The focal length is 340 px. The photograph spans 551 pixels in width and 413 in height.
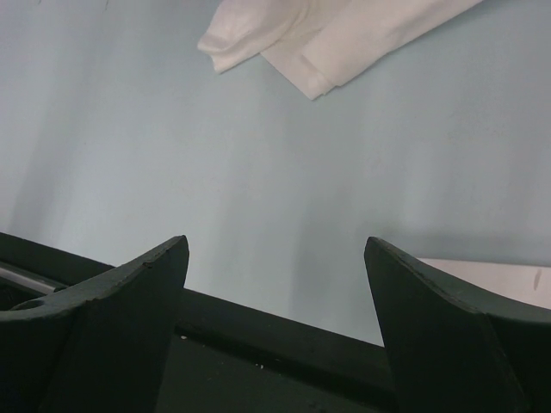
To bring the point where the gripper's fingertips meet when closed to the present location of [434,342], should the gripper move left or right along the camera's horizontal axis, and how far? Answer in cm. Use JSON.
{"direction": "right", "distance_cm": 4.1}

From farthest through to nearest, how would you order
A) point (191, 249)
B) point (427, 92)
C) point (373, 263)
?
point (191, 249)
point (427, 92)
point (373, 263)

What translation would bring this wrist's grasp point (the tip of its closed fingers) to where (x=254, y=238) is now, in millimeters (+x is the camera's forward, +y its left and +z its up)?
(146, 21, -9)

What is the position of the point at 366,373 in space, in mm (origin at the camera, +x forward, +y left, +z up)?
(248, -64, -122)

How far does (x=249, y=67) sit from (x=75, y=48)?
266 millimetres

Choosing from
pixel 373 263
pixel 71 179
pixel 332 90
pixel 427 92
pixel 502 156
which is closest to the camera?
pixel 373 263

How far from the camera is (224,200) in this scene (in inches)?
12.30

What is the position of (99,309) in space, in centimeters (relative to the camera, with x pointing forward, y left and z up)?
(7.7, 4.2, -2.3)

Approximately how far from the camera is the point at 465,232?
23.8cm

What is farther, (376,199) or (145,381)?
(376,199)

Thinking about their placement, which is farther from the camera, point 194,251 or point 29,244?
point 29,244

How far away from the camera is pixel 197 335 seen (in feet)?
0.987

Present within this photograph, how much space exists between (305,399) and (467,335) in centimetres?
22.1

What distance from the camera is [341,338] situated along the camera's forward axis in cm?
25.8

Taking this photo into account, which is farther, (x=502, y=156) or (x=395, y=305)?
(x=502, y=156)

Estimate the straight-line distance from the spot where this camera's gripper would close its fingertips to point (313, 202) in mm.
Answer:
137

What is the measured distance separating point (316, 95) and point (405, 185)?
0.366 feet

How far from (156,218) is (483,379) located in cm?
31.8

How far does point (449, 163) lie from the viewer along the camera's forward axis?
24.9cm

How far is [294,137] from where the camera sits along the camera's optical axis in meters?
0.298

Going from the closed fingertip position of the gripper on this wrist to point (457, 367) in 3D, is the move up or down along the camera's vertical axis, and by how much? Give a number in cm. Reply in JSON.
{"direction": "down", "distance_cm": 1.9}

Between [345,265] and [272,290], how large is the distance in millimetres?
65

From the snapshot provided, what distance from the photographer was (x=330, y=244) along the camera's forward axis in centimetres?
27.1

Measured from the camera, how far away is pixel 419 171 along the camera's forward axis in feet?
0.840

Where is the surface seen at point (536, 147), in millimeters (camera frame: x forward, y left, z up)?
(231, -179, 43)

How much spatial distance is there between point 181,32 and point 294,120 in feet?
0.599

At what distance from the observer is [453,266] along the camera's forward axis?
22.3cm
